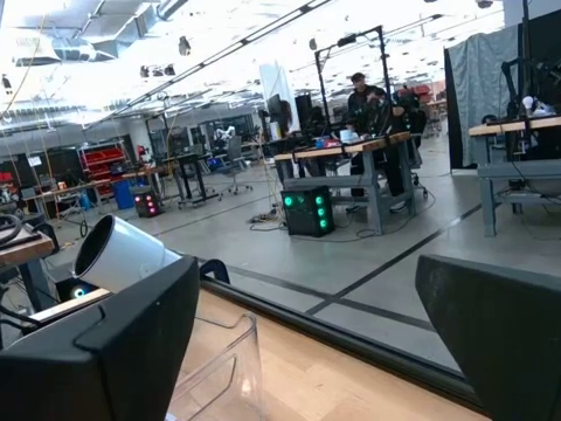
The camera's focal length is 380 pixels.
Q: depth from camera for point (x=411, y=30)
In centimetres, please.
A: about 499.7 cm
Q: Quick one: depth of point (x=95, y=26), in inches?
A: about 189.9 in
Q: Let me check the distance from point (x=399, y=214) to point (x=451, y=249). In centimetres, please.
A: about 112.7 cm
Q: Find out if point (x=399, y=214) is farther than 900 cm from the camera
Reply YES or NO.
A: NO
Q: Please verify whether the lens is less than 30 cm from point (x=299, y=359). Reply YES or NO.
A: NO
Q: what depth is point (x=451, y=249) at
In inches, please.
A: about 110.7 in
